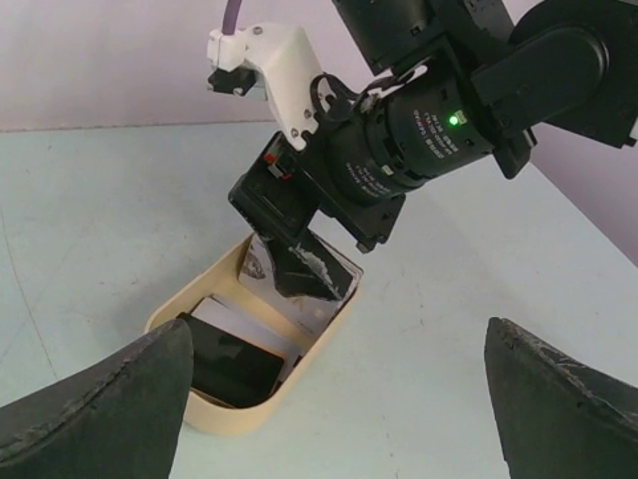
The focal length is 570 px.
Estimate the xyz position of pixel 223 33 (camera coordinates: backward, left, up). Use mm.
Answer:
(-341, 55, 120)

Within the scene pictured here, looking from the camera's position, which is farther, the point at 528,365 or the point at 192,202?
the point at 192,202

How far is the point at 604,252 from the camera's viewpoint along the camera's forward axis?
705mm

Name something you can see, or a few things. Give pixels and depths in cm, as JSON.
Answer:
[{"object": "tray", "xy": [235, 417], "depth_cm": 36.5}]

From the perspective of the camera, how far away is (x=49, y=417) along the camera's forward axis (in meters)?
0.084

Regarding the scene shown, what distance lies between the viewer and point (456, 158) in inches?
11.96

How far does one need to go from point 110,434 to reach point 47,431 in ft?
0.065

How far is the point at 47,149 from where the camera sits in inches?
20.85

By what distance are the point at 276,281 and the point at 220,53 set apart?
167 mm

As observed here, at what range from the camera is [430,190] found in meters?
0.679

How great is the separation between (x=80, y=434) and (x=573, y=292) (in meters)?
0.628

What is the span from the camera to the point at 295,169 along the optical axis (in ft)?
1.148

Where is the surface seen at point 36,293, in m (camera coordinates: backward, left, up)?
(-0.420, 0.205, -0.040)

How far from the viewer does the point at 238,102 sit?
0.640 metres

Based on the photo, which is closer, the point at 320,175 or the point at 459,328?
the point at 320,175

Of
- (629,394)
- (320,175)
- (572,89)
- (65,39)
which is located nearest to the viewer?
(629,394)

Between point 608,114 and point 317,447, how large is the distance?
11.21 inches

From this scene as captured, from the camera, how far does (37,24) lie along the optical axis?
481 millimetres
